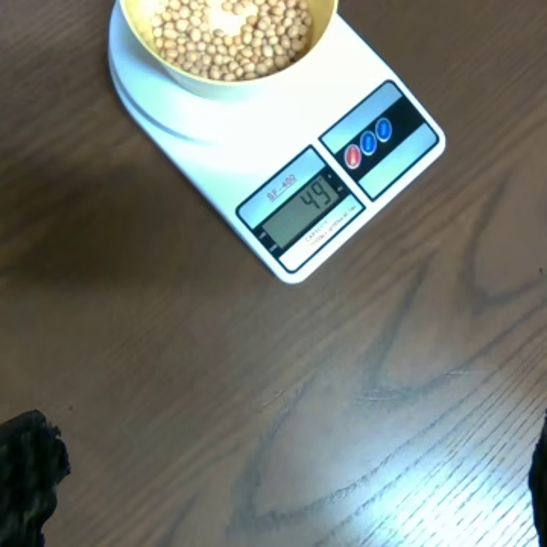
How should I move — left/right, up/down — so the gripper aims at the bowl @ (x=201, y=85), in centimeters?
You'd go 5.5 cm left and 4.6 cm up.
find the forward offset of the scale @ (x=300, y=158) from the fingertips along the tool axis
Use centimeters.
About 25.1 cm along the axis.
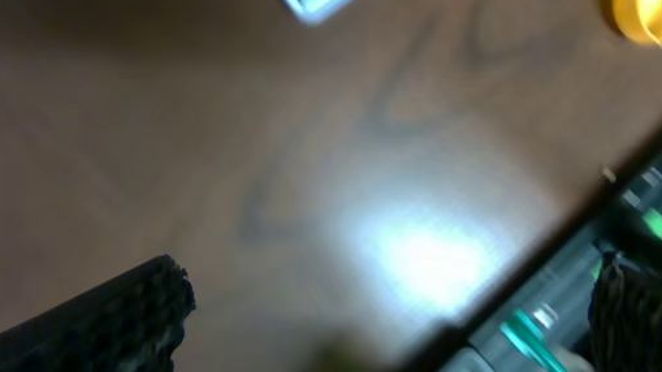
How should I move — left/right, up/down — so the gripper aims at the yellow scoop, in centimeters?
You'd go 22.3 cm right and 1.5 cm up.
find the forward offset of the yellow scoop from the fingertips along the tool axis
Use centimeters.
About 29.6 cm along the axis.
